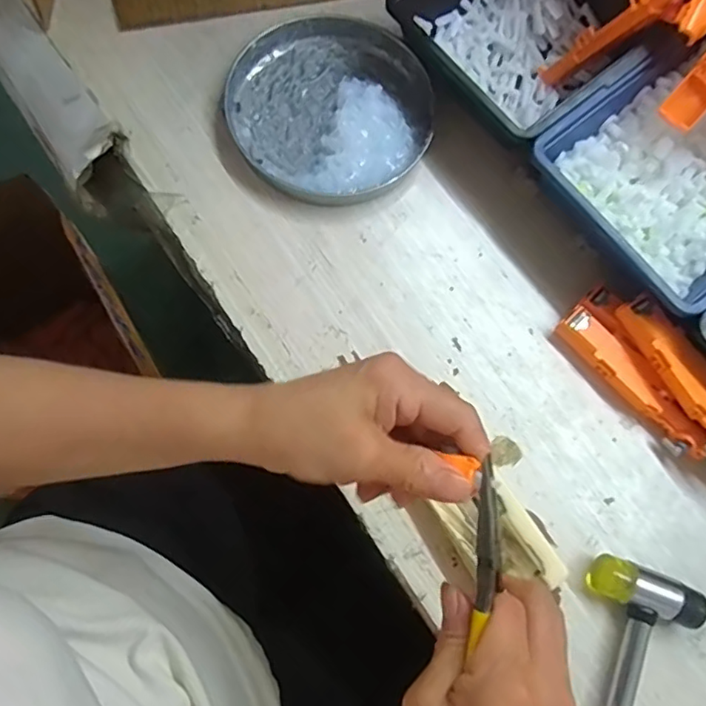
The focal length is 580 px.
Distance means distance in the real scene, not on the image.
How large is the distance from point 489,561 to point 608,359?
0.182m

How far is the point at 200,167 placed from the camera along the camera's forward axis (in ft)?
1.330

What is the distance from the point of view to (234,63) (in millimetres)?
425

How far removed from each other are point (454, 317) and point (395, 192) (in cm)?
9.9

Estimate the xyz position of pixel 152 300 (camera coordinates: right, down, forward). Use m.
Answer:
(-0.355, -0.093, 1.016)

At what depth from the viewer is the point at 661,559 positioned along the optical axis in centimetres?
35.7

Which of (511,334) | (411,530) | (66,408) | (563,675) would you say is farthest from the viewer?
(511,334)

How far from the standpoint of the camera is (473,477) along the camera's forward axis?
0.249 m

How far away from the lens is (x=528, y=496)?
36.3 cm

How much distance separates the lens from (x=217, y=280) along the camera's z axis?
383mm

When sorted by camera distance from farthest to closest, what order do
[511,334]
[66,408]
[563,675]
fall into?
[511,334] > [66,408] > [563,675]

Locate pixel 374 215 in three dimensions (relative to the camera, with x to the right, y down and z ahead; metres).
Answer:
(0.015, -0.096, 0.406)

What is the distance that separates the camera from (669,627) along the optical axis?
352 millimetres

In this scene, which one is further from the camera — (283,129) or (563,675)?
(283,129)

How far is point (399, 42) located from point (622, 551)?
1.277ft

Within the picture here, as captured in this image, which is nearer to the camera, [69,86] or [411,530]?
[411,530]

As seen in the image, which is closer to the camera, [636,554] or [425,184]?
[636,554]

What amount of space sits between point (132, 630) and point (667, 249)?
1.326ft

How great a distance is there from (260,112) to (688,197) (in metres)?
0.298

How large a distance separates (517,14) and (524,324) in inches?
9.37

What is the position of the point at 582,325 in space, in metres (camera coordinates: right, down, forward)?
(0.149, -0.018, 0.379)

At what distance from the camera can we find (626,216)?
1.239 ft

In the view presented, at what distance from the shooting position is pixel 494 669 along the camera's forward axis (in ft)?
0.736
